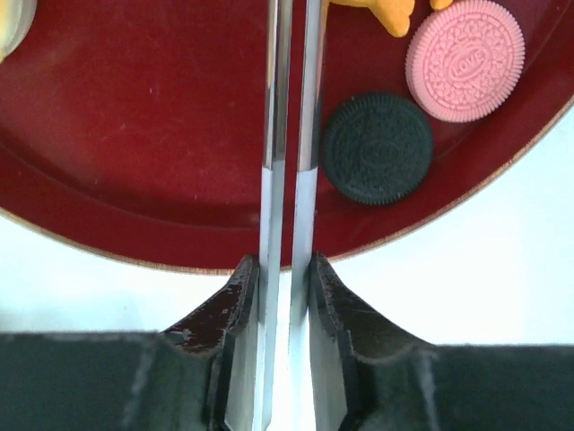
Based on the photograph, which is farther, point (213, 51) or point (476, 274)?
point (476, 274)

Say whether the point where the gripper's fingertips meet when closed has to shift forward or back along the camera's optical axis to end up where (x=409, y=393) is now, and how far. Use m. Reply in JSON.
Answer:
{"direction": "back", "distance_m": 0.117}

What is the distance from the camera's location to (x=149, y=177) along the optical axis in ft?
0.55

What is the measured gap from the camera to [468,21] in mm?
142

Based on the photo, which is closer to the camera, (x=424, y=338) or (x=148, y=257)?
(x=148, y=257)

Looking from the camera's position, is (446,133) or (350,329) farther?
(446,133)

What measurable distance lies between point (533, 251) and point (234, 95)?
0.16 meters

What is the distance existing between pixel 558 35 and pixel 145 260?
18.5cm

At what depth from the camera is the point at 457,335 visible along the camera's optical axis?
8.24 inches

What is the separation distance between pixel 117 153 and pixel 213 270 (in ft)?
0.21

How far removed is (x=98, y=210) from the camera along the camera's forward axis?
6.59 inches

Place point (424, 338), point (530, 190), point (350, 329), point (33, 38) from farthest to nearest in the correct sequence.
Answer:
point (424, 338) > point (530, 190) > point (33, 38) > point (350, 329)

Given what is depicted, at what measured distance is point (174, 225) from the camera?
0.17 metres

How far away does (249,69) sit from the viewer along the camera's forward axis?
0.15 meters

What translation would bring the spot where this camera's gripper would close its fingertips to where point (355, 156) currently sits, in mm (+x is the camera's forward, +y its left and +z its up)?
(5, -28, 40)

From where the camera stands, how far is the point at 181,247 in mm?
167

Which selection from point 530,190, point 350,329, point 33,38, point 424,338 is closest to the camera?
point 350,329

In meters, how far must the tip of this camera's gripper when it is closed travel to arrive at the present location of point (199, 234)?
0.05

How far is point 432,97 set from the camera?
152 millimetres

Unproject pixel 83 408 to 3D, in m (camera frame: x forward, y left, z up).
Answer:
(0.031, 0.016, -0.015)

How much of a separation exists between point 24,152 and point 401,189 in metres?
0.16

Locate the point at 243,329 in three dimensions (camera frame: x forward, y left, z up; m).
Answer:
(0.080, 0.009, -0.024)

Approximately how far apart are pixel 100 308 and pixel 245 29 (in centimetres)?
15.1

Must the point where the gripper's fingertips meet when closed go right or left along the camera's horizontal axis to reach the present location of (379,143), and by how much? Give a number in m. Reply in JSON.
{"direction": "right", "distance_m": 0.037}

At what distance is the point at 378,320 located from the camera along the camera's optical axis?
8.5 centimetres

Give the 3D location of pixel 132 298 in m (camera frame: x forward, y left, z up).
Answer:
(0.195, 0.078, -0.042)
